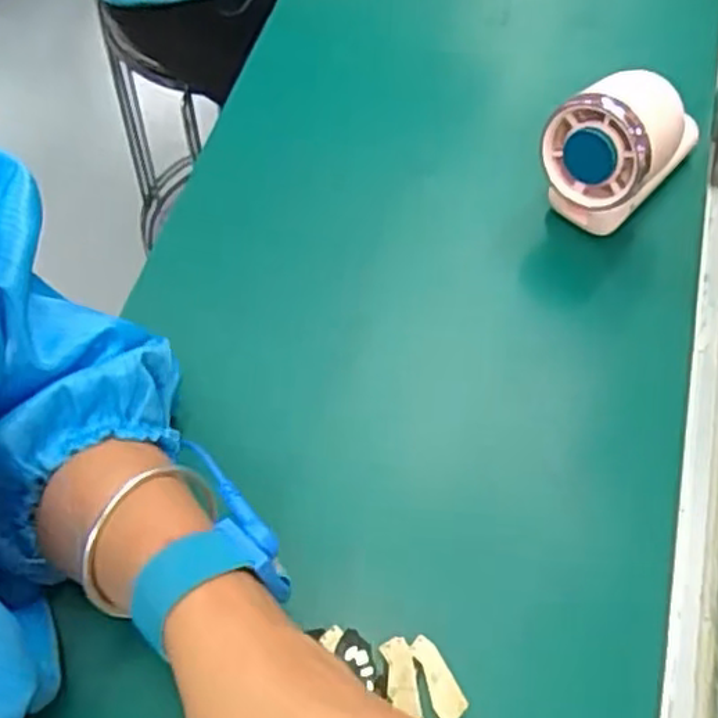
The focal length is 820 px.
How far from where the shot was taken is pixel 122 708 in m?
0.369

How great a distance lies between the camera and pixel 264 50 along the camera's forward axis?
643mm

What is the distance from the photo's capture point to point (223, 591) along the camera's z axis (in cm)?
27.5

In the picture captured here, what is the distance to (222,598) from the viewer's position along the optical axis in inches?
10.76

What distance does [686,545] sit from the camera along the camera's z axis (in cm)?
37.8

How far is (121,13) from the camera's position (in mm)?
881

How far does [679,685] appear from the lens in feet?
1.132

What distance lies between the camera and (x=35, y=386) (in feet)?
1.033

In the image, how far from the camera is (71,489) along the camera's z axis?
0.321m
